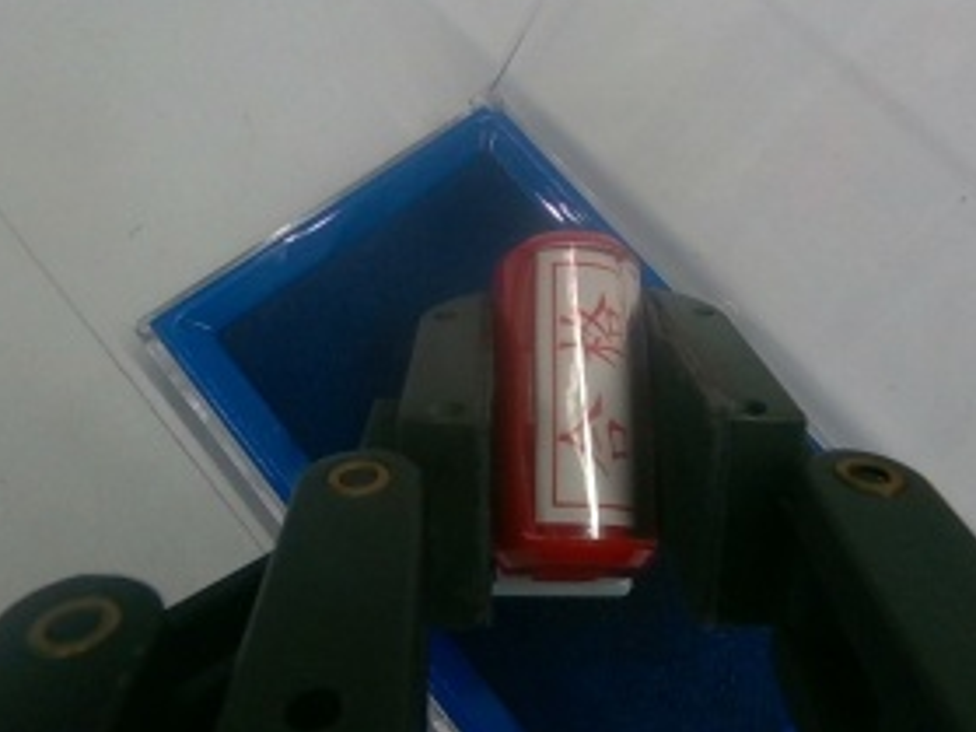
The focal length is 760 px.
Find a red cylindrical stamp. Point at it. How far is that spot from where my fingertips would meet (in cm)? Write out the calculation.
Where the fingertips would meet: pixel (559, 358), depth ≈ 11.2 cm
Red cylindrical stamp: pixel (568, 439), depth ≈ 8.8 cm
Forward = object depth − fingertip depth = 8.8 − 11.2 = -2.4 cm
Right of the fingertips ≈ -0.1 cm
Down from the fingertips ≈ 0.8 cm
Distance = √(forward² + right² + down²) = √((-2.4)² + (-0.1)² + 0.8²) = 2.5 cm
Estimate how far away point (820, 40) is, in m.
0.205
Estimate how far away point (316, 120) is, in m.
0.175
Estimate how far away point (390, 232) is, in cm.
15.0
